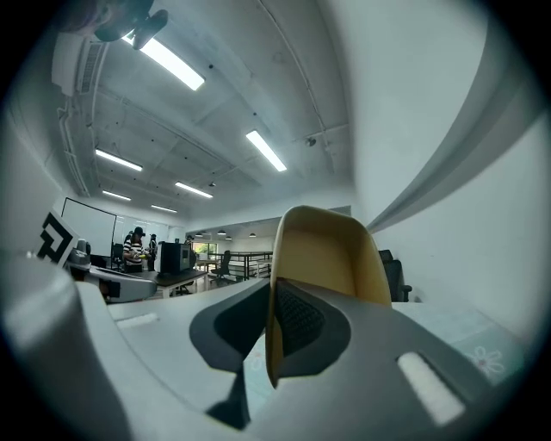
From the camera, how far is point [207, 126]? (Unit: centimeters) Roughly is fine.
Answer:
212 cm, roughly.
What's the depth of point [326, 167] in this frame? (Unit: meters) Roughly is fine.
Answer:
I'd estimate 3.27 m.
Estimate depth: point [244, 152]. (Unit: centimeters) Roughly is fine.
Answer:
Close to 296 cm.
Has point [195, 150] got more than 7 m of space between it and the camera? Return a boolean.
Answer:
false
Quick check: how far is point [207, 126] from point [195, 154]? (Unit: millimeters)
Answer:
Estimated: 1234 mm.
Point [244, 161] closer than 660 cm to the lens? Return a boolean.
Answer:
true
